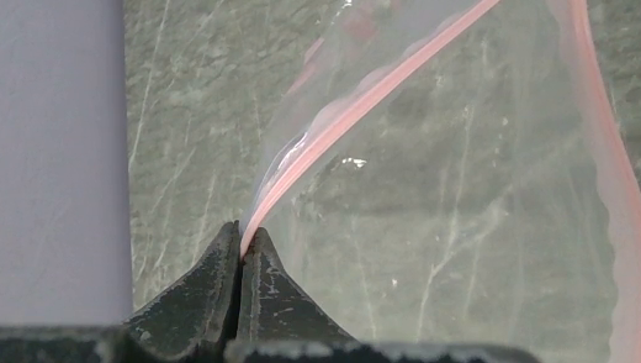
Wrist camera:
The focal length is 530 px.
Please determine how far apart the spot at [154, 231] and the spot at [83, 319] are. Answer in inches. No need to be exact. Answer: I'd say 5 in.
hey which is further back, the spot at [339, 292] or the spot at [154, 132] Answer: The spot at [154, 132], it's more distant.
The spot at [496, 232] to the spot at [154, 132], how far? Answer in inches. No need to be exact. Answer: Around 14 in, point to point.
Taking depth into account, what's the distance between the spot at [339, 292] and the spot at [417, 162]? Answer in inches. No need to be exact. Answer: approx 5 in
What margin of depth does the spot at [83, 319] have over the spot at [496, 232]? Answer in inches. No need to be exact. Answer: The spot at [83, 319] sits 7 in further back.
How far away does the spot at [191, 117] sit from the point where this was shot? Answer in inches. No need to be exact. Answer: Its depth is about 21 in.
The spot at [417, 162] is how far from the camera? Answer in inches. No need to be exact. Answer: Somewhere near 16 in.
